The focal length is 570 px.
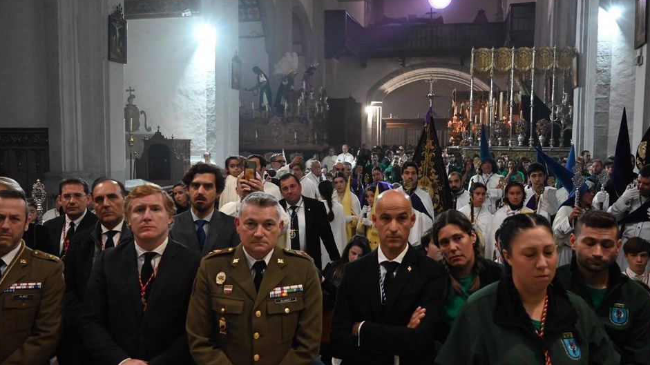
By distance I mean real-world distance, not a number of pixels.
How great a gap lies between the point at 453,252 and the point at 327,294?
5.51ft

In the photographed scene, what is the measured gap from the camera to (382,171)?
39.4 feet

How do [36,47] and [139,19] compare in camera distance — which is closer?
[36,47]

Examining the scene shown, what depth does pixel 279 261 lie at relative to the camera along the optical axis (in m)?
2.93

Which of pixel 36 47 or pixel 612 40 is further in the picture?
pixel 612 40

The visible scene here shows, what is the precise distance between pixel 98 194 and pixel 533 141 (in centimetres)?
1433

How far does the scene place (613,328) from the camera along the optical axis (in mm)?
2557

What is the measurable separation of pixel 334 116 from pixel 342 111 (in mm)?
437

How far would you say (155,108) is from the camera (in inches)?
640

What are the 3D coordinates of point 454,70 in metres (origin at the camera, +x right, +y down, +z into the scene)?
(6.77, -5.83, 29.30)

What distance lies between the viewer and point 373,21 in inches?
1265

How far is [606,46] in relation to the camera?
13389mm

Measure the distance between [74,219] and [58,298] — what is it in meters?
1.37

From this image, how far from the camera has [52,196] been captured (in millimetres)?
9401

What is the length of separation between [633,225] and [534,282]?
418 centimetres

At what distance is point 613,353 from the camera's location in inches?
86.9

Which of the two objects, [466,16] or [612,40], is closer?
[612,40]

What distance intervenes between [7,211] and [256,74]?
19.0 meters

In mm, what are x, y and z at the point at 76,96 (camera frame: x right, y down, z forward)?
(-4260, -1482, 9863)

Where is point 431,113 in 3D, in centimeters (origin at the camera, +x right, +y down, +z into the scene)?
(118, -77, 626)

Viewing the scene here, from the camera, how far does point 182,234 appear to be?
4.06m

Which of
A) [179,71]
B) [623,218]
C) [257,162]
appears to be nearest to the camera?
[623,218]

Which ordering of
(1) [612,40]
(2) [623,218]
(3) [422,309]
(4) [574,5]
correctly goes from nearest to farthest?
(3) [422,309]
(2) [623,218]
(1) [612,40]
(4) [574,5]
